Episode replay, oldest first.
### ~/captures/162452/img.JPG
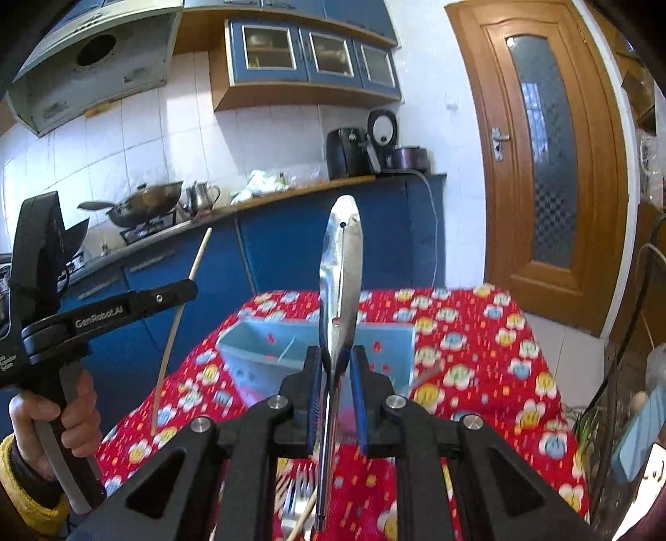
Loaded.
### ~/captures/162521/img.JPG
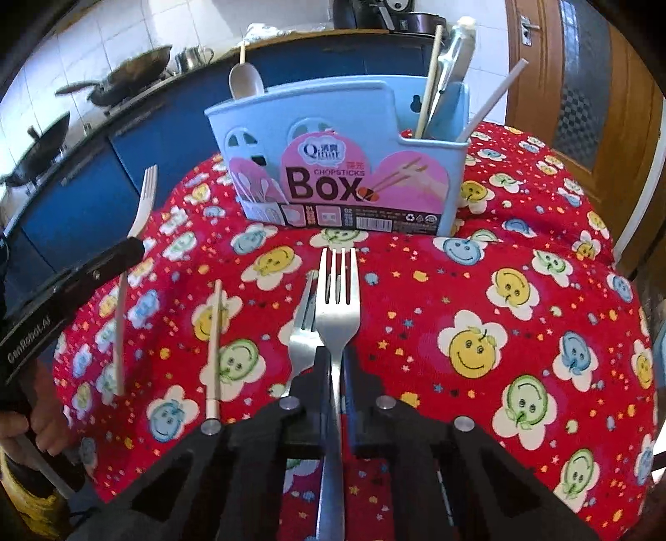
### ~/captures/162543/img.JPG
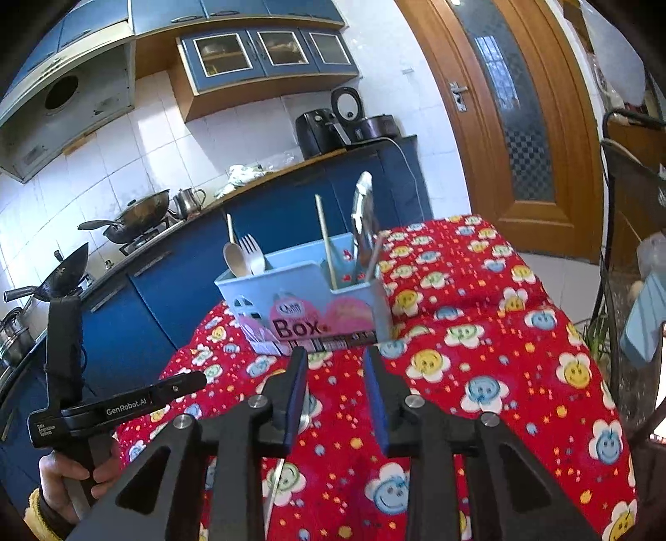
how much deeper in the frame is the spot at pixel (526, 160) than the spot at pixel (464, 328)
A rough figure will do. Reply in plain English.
About 69 cm further away.

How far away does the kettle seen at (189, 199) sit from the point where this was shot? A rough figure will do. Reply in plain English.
Roughly 100 cm.

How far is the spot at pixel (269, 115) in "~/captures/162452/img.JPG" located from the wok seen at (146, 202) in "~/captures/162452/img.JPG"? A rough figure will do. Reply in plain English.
It's about 85 cm.

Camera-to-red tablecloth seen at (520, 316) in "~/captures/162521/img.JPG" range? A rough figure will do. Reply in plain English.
The red tablecloth seen at (520, 316) in "~/captures/162521/img.JPG" sits about 12 cm away.

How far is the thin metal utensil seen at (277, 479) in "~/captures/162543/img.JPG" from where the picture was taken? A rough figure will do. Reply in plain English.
Somewhere near 16 cm.

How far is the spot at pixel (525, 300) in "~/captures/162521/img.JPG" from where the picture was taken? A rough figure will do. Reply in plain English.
That's 12 cm.

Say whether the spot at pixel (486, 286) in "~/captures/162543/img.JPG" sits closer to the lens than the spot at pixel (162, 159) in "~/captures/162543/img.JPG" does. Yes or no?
yes

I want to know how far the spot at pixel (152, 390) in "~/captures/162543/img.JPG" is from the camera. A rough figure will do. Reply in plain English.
14 cm.

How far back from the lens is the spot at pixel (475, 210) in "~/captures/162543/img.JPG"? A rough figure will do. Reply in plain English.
Roughly 131 cm.

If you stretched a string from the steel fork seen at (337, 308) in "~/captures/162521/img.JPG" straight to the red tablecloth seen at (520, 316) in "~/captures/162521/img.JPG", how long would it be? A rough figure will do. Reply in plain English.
The distance is about 11 cm.

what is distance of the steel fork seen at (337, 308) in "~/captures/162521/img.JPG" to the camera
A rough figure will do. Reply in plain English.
13 cm.

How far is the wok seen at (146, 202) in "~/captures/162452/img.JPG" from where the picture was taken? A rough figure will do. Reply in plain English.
It's roughly 63 cm from the lens.

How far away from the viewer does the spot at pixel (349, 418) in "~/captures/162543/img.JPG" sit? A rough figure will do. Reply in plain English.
Roughly 19 cm from the viewpoint.

